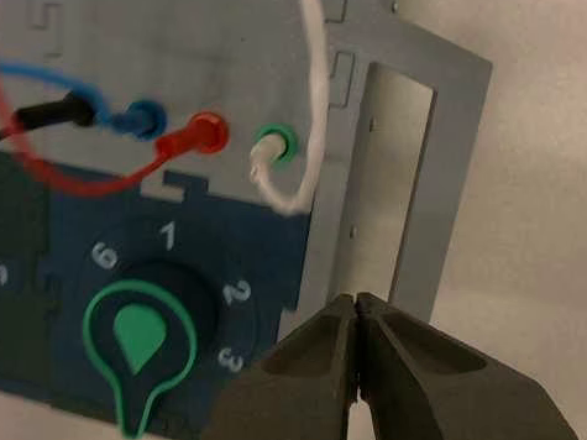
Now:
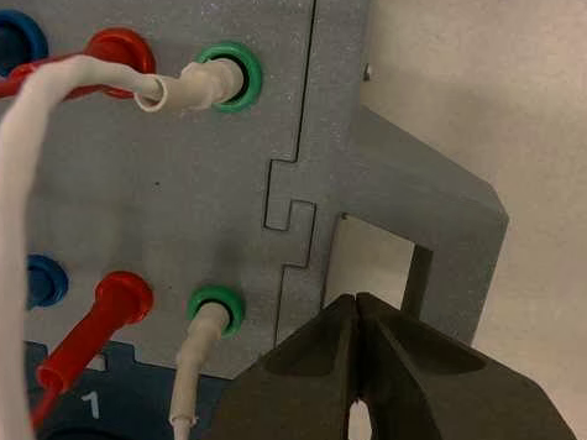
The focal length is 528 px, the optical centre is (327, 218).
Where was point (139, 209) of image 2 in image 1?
[225, 58]
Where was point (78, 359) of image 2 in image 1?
[178, 147]
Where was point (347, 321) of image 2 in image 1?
on the gripper
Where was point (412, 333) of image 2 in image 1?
on the gripper
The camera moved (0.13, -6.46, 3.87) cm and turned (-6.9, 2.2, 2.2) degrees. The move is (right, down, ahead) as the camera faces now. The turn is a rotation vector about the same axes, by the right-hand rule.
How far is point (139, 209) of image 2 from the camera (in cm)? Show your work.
In image 1: (225, 58)
Lens distortion: small
With the camera's turn undone = (225, 58) rotated by (6.9, -2.2, -2.2) degrees = (191, -11)
Disparity in y = -11 - 209 = -220 px
Pixels from centre = -11 - 218 = -229 px
Depth = (focal length × move down - pixels from centre × move ahead) / disparity = (528 × (-6.46) - (-229) × 3.87) / (-220) = (-3410.88 - (-886.23)) / (-220) = -2524.65 / (-220) = 11.5 cm
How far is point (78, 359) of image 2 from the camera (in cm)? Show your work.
In image 1: (178, 147)
Lens distortion: small
With the camera's turn undone = (178, 147) rotated by (6.9, -2.2, -2.2) degrees = (148, 86)
Disparity in y = 86 - 359 = -273 px
Pixels from centre = 86 - 218 = -132 px
Depth = (focal length × move down - pixels from centre × move ahead) / disparity = (528 × (-6.46) - (-132) × 3.87) / (-273) = (-3410.88 - (-510.84)) / (-273) = -2900.04 / (-273) = 10.6 cm
